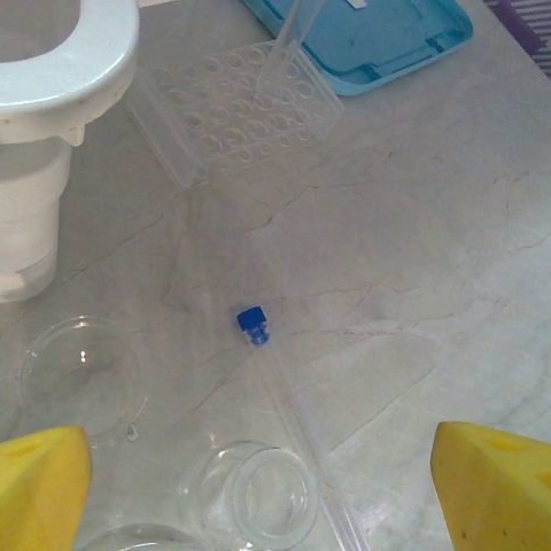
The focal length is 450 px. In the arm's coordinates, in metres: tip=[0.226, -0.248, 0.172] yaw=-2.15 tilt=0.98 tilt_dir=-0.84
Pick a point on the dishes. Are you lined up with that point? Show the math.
Dishes: at (83, 374)
Where the gripper would land if it went straight down: (149, 482)
Error right in the picture ≈ -0.039 m
Error up in the picture ≈ 0.050 m
Picture right, in the arm's axes = (cos(yaw), sin(yaw)) = (cos(-2.15), sin(-2.15)) = (-0.547, -0.837)
Picture up, in the arm's axes = (-sin(yaw), cos(yaw)) = (0.837, -0.547)
Move = error right · picture right + error up · picture up = -0.039 · (-0.547, -0.837) + 0.050 · (0.837, -0.547) = (0.063, 0.005) m
New position = tip + move = (0.226, -0.248) + (0.063, 0.005) = (0.289, -0.243) m
Distance to move = √(0.063² + 0.005²) = 0.063 m
Lined up (within 0.02 m)? 0.063 ≥ 0.02, so no
